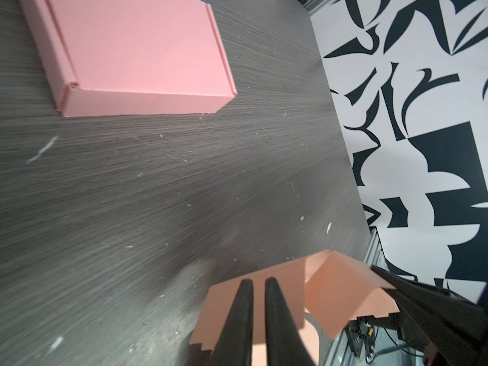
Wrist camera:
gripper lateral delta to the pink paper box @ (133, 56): 92 millimeters left
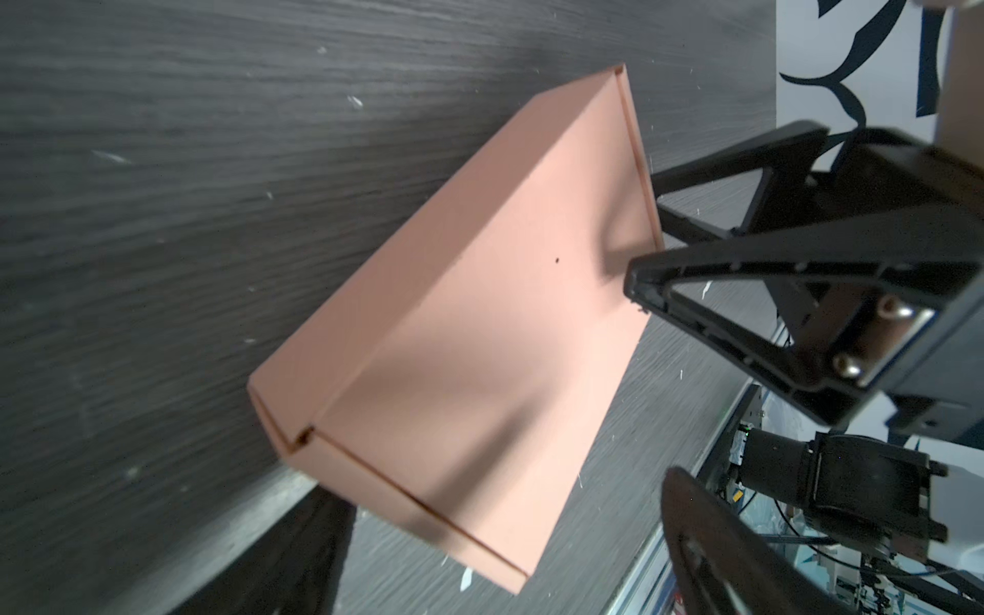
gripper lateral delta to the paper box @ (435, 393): 16 millimeters left
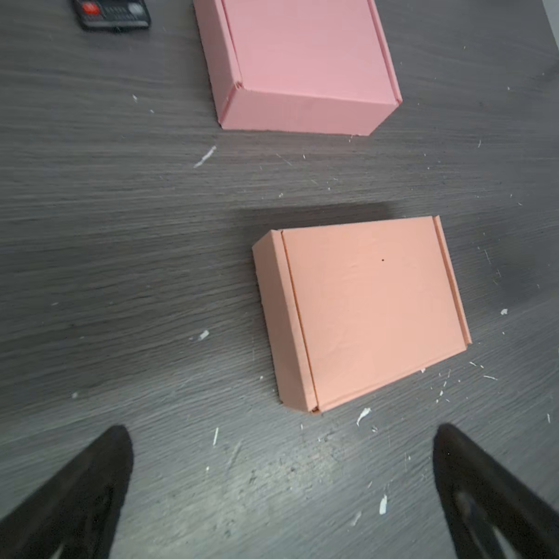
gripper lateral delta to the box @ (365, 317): 58 millimeters right
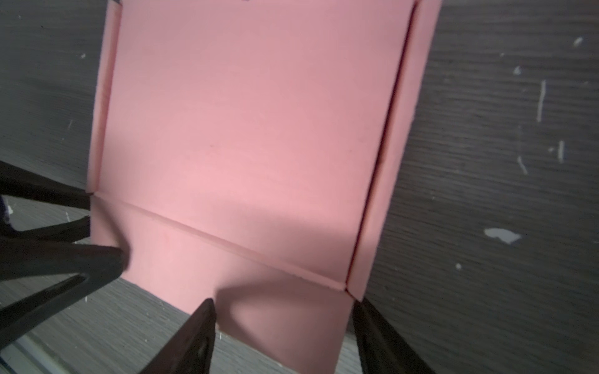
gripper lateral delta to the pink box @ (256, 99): 11 millimeters left
